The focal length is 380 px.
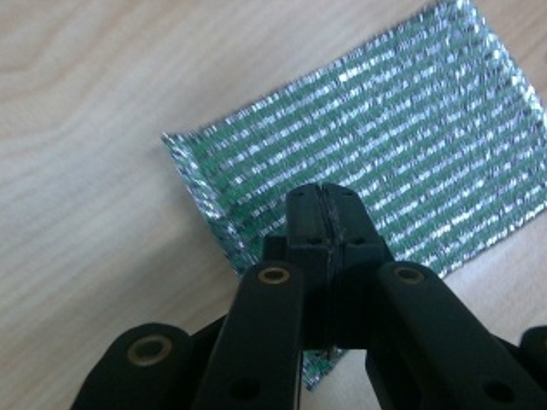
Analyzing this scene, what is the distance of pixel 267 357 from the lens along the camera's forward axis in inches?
2.14

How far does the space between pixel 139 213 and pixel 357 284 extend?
0.09 m

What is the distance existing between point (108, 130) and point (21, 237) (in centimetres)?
4.7

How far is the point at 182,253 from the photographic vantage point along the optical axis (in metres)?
0.13

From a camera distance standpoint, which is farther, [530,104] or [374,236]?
[530,104]

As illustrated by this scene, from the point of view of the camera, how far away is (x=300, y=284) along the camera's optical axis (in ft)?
0.23

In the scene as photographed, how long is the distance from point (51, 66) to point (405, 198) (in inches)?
5.48

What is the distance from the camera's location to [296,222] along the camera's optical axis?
89 millimetres

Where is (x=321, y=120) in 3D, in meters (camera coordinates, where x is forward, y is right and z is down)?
(0.140, 0.018, -0.032)

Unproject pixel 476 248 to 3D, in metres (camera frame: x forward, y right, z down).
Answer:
(0.138, 0.076, 0.016)

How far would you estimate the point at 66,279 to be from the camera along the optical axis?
12.8 cm

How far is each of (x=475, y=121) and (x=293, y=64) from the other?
0.07 meters

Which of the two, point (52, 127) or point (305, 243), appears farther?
point (52, 127)

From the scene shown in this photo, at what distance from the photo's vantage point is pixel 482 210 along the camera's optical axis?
0.14 meters

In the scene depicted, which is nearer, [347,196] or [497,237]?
[347,196]

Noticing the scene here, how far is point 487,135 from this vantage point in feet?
0.47

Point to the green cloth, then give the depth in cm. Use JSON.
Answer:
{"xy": [402, 160], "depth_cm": 14.0}

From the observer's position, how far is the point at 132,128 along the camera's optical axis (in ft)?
0.45
